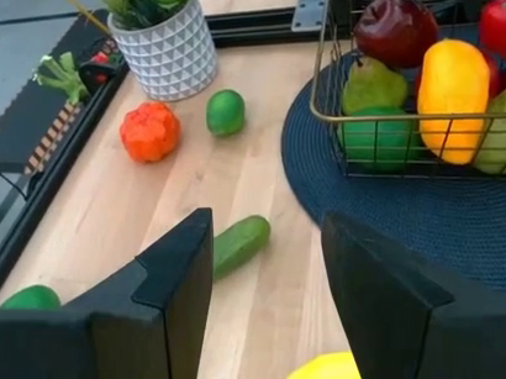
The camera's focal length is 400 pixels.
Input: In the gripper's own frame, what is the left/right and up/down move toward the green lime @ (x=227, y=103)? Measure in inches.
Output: left: 0.5in, down: 1.9in
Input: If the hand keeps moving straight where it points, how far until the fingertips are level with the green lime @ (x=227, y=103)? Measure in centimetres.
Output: about 40.1cm
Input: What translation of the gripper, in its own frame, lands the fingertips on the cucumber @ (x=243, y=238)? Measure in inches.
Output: right: 0.1in, down: 5.8in, forward: 9.5in
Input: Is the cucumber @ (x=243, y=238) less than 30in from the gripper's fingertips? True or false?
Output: true
